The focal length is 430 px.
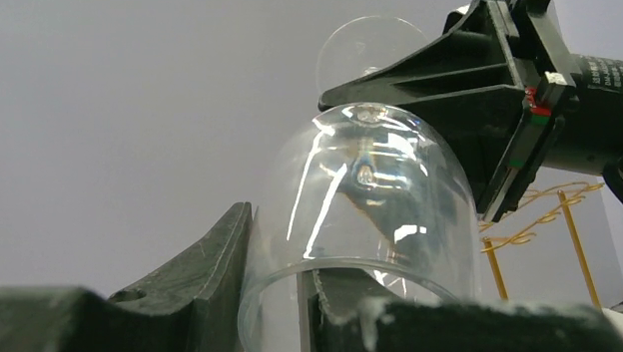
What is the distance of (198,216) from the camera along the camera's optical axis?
0.71 m

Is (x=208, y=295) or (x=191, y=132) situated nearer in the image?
(x=208, y=295)

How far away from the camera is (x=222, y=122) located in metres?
0.71

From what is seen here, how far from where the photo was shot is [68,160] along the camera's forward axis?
25.40 inches

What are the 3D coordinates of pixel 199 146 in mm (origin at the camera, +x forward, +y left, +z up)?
(705, 186, 50)

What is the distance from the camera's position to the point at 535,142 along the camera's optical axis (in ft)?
0.59

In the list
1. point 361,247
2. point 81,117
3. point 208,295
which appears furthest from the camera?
point 81,117

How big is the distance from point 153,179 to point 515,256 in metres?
0.74

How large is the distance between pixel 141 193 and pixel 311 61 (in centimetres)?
36.5

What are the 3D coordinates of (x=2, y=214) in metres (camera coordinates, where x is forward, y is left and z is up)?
(0.625, 0.466, -0.059)

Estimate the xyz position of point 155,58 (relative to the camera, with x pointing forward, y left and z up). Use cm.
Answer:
(67.5, 25.0, 18.8)

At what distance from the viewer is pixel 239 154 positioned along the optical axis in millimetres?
726

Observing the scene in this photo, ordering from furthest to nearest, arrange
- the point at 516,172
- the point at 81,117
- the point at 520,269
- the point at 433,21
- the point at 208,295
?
the point at 520,269, the point at 433,21, the point at 81,117, the point at 516,172, the point at 208,295

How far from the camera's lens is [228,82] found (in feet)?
2.34

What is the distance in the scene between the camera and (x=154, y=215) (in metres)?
0.69

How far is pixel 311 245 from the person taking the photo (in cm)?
10.1

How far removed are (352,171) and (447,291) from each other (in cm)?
3.8

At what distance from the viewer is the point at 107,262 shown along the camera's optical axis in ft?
2.22

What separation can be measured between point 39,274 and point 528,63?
0.72m

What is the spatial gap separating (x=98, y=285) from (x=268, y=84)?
1.404 ft

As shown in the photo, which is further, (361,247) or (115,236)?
(115,236)

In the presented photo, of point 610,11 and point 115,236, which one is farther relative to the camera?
point 610,11

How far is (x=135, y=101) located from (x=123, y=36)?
10.3 centimetres
